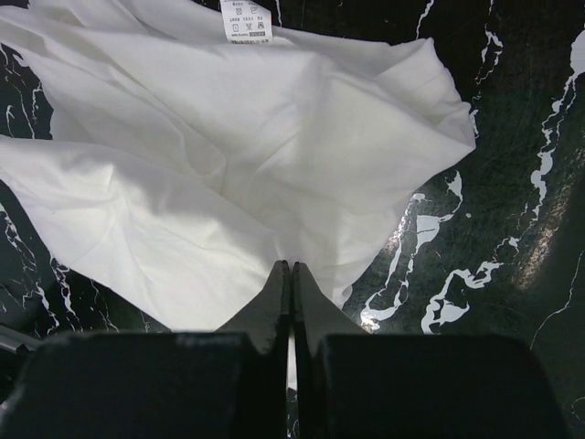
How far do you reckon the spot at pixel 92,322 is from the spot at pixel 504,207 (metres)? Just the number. 0.376
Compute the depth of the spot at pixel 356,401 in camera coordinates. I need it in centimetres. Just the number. 3.1
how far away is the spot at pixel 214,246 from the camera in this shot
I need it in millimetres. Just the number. 163
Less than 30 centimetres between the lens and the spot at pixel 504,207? yes
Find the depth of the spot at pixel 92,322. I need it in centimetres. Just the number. 35.9
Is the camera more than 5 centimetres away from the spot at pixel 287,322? yes
